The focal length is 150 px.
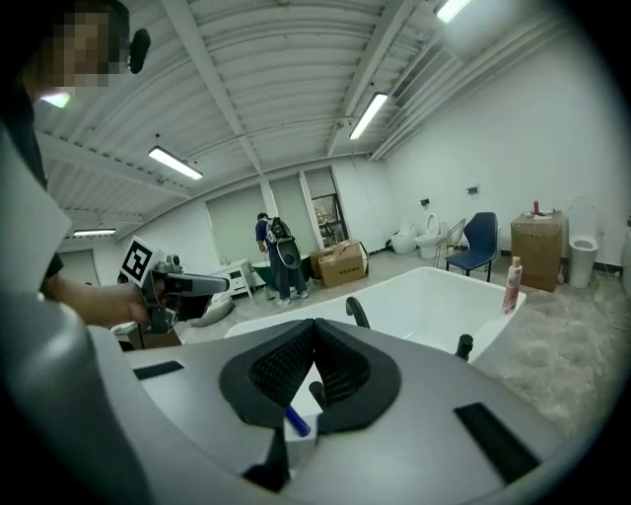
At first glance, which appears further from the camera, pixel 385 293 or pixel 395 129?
pixel 395 129

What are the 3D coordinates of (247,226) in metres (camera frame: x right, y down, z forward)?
(-1.688, -0.577, 3.532)

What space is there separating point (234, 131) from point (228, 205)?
7.152 feet

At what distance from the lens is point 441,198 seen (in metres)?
2.29

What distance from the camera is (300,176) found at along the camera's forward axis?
3483 mm

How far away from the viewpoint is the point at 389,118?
7.256 feet

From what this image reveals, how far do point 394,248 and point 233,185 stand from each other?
13.923 ft

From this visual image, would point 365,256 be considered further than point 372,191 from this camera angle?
No

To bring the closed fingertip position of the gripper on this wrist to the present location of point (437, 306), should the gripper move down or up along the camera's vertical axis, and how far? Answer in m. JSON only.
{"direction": "down", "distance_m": 0.319}

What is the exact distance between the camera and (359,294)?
0.94 meters

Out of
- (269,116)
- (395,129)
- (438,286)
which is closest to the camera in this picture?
(438,286)

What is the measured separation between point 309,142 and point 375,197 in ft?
7.12

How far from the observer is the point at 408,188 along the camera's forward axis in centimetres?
307.2

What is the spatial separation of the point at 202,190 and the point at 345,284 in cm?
387.8

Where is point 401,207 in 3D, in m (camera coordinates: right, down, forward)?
(2.308, -1.108, 3.545)

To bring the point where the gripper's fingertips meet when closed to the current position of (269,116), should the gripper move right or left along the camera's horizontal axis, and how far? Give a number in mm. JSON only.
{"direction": "left", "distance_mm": 670}

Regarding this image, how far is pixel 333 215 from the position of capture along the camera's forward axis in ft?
12.82

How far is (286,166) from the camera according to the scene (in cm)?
339.3

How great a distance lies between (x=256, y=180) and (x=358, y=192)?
2613 millimetres

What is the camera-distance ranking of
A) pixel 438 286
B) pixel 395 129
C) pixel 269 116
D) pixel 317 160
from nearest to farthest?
1. pixel 438 286
2. pixel 269 116
3. pixel 395 129
4. pixel 317 160

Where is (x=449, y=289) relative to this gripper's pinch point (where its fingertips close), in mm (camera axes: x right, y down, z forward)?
(826, 193, 601)

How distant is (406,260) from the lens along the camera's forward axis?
267.3 centimetres

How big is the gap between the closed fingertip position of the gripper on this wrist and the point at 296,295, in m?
2.67

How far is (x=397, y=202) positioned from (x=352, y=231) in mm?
1516

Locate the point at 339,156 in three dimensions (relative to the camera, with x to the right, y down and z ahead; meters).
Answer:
(0.652, -2.457, 3.522)

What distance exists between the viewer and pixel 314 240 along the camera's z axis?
3.73 meters
